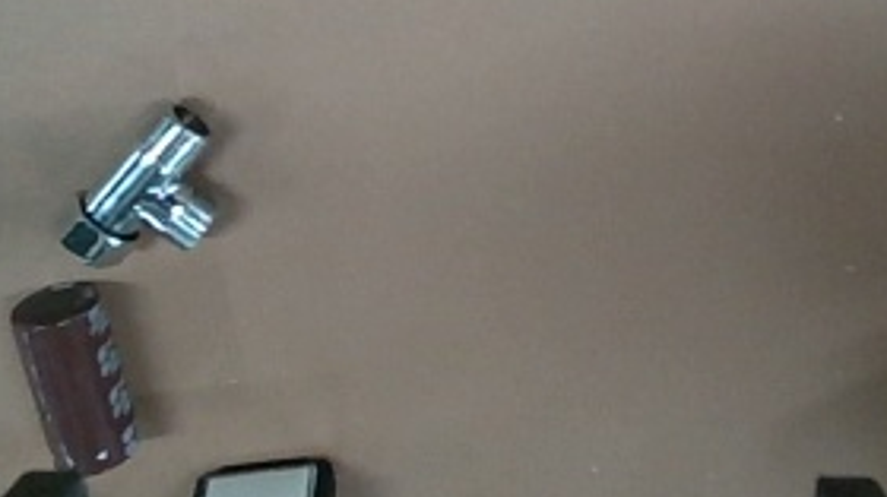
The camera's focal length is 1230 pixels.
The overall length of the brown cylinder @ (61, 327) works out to 7 centimetres.
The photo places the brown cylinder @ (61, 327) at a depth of 40 centimetres.
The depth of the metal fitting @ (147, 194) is 40 centimetres.
